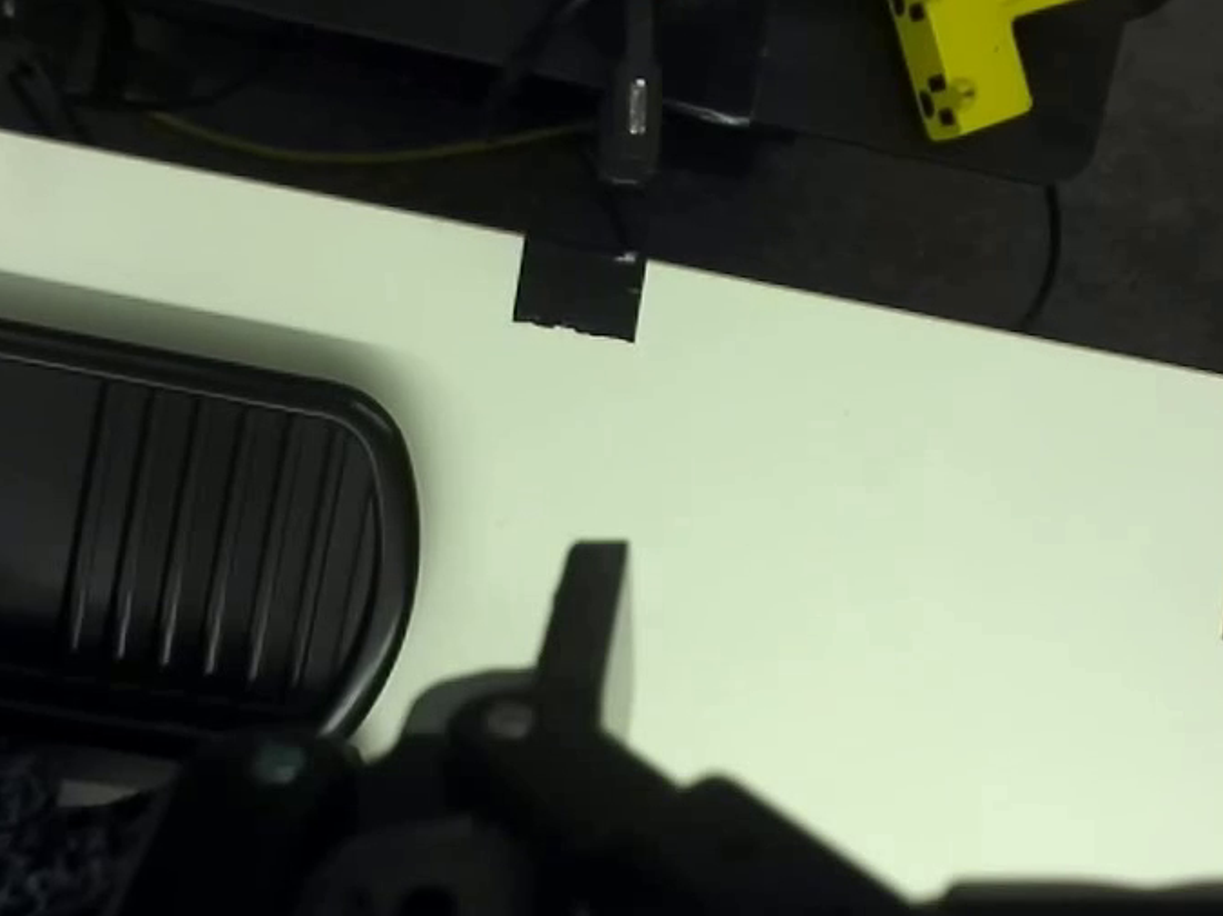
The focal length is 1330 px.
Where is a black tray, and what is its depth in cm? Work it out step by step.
Position in the image: (46, 534)
Endpoints: (18, 731), (83, 337)
Size in pixels = sqrt((83 - 18)^2 + (731 - 337)^2) = 399 px
Real size ≈ 15.1 cm
Distance from the camera = focal length * real size / size in pixels = 1330 * 15.1 / 399 = 50.3 cm
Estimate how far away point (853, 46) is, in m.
0.519
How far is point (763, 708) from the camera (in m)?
0.564
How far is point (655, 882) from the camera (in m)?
0.088
